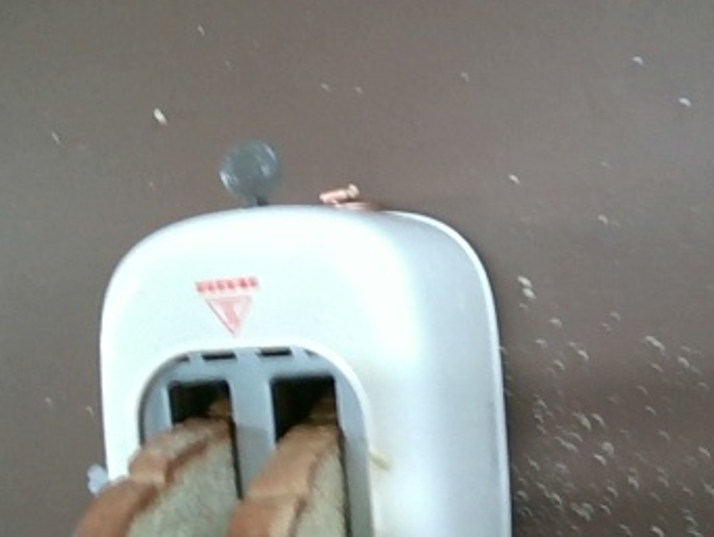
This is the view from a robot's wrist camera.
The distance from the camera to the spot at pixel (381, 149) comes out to 445 millimeters.
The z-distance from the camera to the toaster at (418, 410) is 282 millimeters.
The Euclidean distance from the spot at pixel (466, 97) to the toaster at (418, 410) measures 207 millimeters.
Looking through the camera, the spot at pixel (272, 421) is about 297 millimeters away.
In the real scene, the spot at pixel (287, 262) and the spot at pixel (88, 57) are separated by 279 millimeters, point to point.
